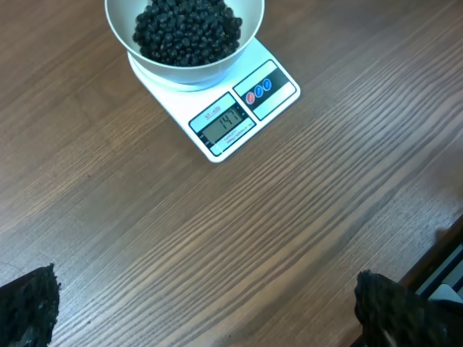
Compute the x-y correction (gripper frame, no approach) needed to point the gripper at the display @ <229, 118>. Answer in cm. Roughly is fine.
It's 2 cm right and 4 cm down.
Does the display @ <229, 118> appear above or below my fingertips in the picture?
The display @ <229, 118> appears above the fingertips in the picture.
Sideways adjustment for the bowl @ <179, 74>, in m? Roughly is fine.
0.04 m left or so.
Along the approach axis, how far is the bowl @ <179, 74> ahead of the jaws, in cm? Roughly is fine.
Approx. 27 cm.
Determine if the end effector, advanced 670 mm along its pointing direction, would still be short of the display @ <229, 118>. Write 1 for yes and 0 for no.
0
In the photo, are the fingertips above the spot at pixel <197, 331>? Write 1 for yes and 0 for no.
1.
